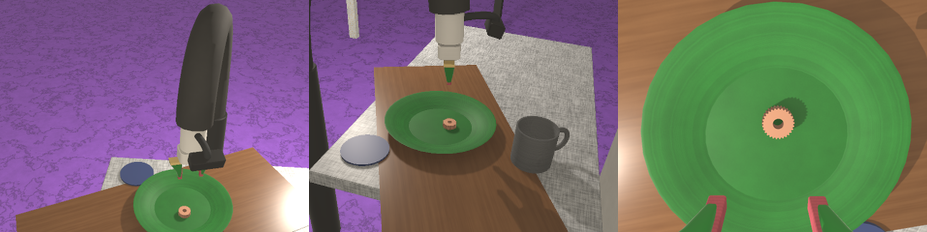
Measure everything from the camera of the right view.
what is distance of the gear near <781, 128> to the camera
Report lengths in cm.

Around 21.2 cm.

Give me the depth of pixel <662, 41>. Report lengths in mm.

Somewhere near 200 mm.

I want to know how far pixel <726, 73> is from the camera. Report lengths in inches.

That's 8.0 in.

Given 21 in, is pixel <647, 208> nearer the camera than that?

yep

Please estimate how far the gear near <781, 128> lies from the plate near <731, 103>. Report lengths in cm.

It comes to 5.1 cm.

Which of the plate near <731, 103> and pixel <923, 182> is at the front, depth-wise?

Pretty sure it's the plate near <731, 103>.

